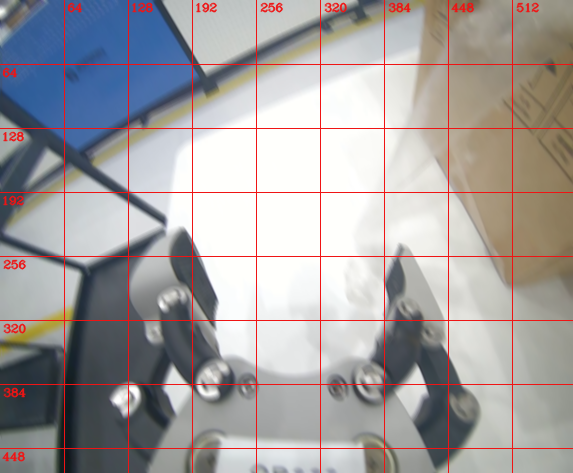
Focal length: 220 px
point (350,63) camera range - 1.5 m
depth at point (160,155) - 1.6 m
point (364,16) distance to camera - 1.7 m
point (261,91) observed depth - 1.6 m
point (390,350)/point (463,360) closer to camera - Point (390,350)
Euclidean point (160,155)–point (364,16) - 2.1 m
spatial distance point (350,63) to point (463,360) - 1.9 m
